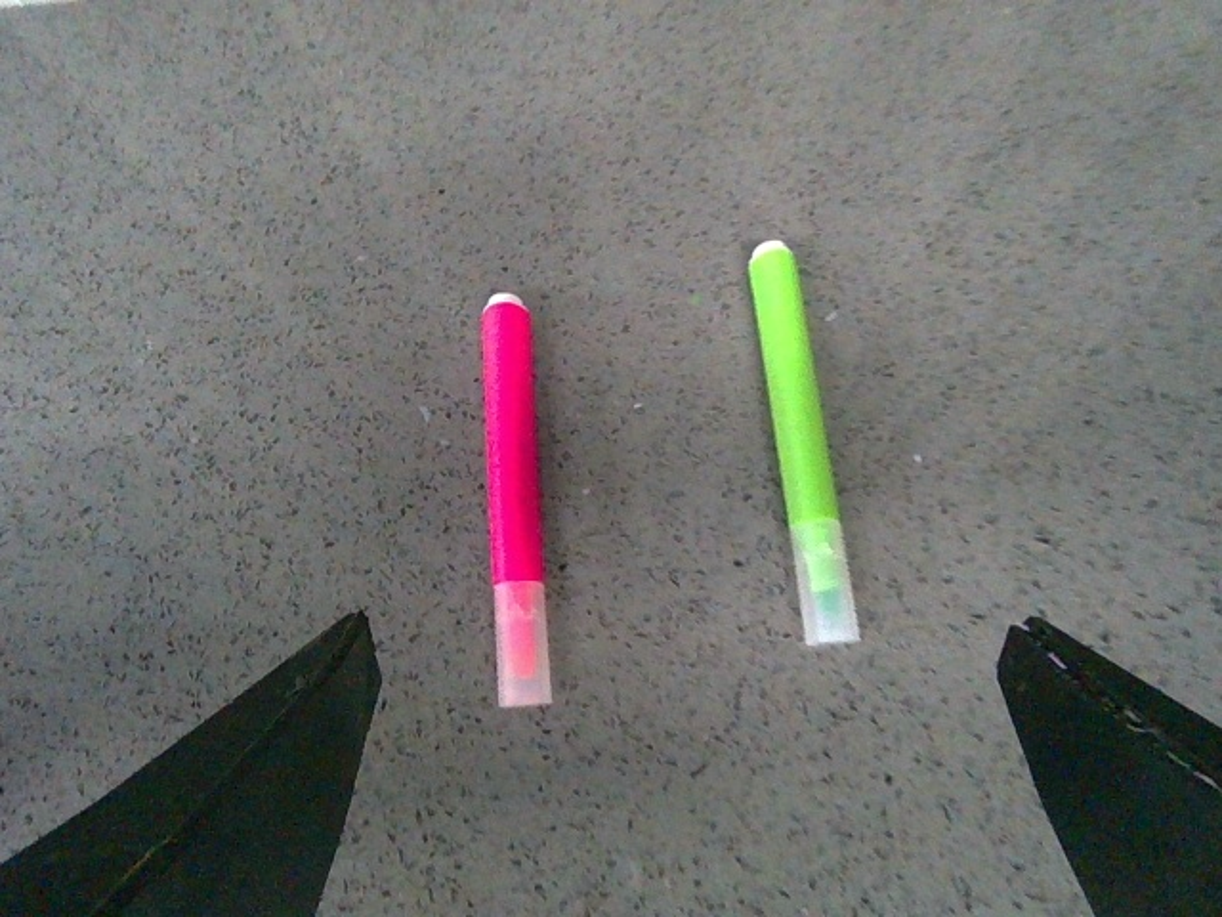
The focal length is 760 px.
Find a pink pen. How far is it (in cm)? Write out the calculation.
Pixel: (516, 516)
Opposite edges: (502, 293), (525, 703)
Size in the image = √((525 - 502)² + (703 - 293)²) = 411 px
Actual size ≈ 12.9 cm
Distance = focal length × actual size / size in the image = 760 × 12.9 / 411 = 23.9 cm
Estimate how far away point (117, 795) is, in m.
0.067
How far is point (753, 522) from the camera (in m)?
0.235
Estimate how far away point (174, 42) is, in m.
0.313
